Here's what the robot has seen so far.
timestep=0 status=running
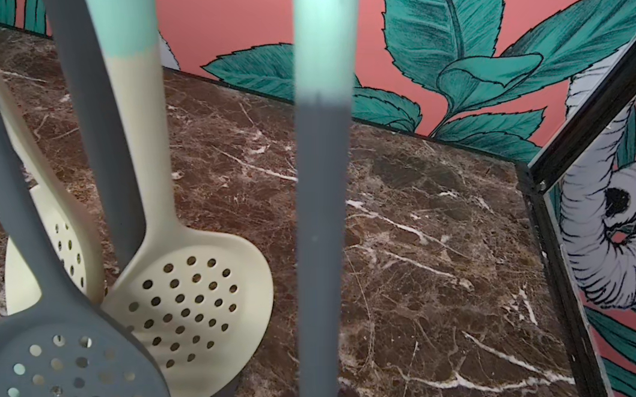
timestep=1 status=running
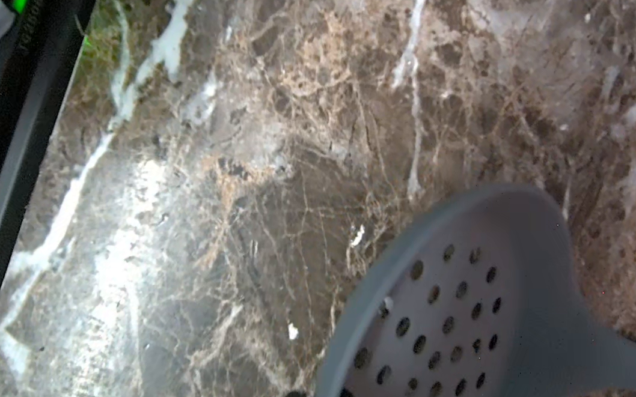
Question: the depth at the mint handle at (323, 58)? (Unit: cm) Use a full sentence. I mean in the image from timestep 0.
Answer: From where the picture was taken, the mint handle at (323, 58) is about 5.6 centimeters away.

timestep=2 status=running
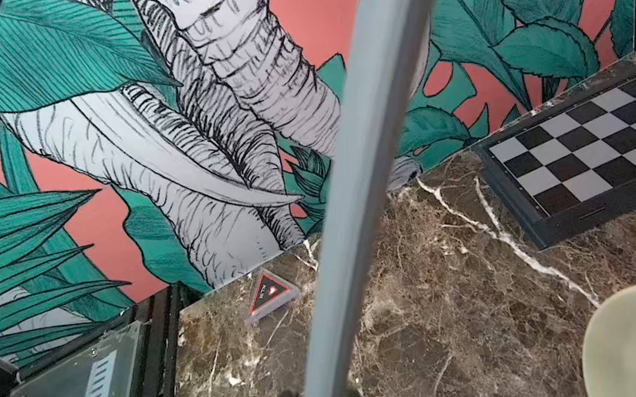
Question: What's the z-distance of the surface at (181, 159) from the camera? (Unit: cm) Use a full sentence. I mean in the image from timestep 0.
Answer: From where the picture was taken, the surface at (181, 159) is about 47.5 centimeters away.

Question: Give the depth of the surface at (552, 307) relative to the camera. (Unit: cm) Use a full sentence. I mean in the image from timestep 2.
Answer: Judging by eye, the surface at (552, 307) is 34.3 centimeters from the camera.

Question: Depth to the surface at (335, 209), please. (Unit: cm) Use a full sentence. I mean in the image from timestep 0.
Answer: The distance between the lens and the surface at (335, 209) is 6.3 centimeters.

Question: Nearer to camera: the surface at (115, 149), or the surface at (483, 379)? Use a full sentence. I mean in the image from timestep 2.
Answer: Of the surface at (483, 379) and the surface at (115, 149), the one nearer the lens is the surface at (483, 379).

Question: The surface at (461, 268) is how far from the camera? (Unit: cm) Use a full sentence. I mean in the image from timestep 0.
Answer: The surface at (461, 268) has a depth from the camera of 47.2 centimeters.

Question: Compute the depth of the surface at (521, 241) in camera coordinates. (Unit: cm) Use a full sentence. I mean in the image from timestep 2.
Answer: The distance from the camera to the surface at (521, 241) is 39.6 centimeters.

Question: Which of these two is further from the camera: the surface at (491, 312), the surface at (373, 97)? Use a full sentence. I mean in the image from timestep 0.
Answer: Between the surface at (491, 312) and the surface at (373, 97), the greater distance from the camera belongs to the surface at (373, 97).

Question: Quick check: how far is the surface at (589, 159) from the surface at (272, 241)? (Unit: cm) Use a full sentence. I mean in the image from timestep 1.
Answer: As the crow flies, the surface at (589, 159) to the surface at (272, 241) is 11.7 centimeters.

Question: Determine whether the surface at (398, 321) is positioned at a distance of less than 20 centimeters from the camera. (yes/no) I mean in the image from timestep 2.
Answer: no

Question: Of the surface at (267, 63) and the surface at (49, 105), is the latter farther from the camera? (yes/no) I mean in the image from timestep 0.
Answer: no

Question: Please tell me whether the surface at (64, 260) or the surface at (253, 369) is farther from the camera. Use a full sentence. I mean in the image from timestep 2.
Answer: Between the surface at (64, 260) and the surface at (253, 369), the more distant from the lens is the surface at (64, 260).

